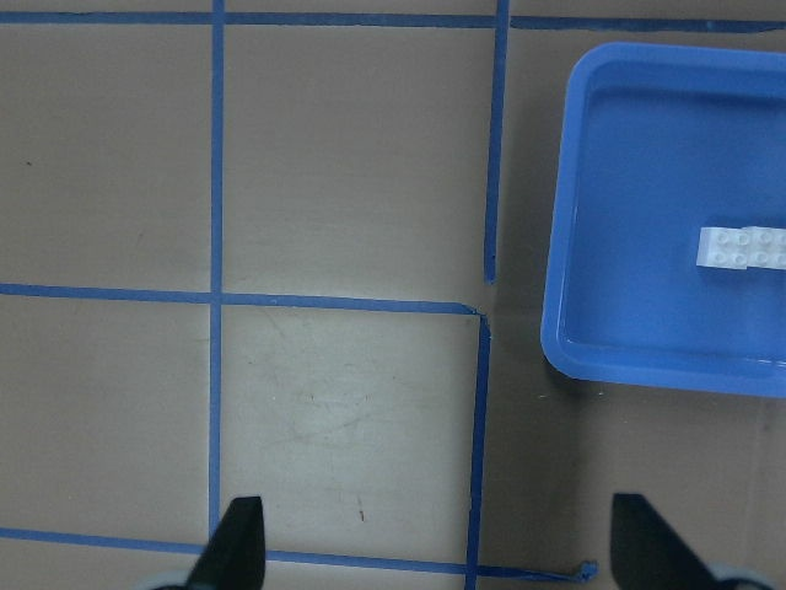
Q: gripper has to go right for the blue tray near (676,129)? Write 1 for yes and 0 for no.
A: 1
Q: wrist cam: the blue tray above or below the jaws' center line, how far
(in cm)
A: 16.0 up
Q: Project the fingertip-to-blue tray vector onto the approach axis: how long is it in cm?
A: 33.3
